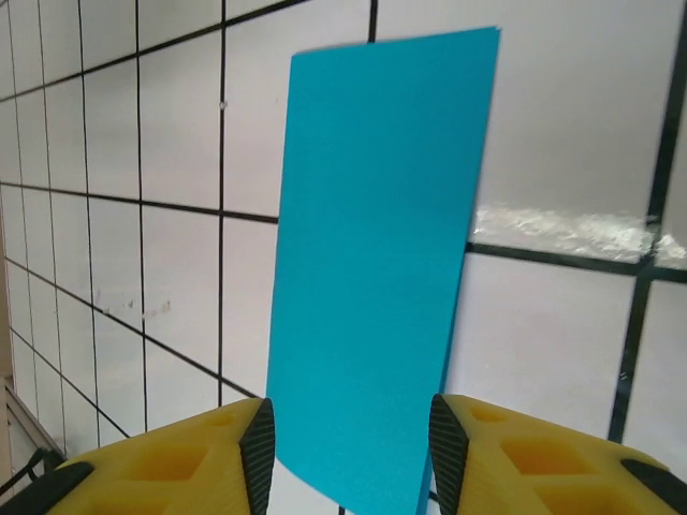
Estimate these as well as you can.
sensor-to-spot at pixel [653, 302] distance (millimetres) ... 116
camera distance difference the spot at pixel [170, 249] vs the spot at pixel [474, 261] (millimetres) ... 134
the spot at pixel [380, 308] depth value (millimetres) ... 175
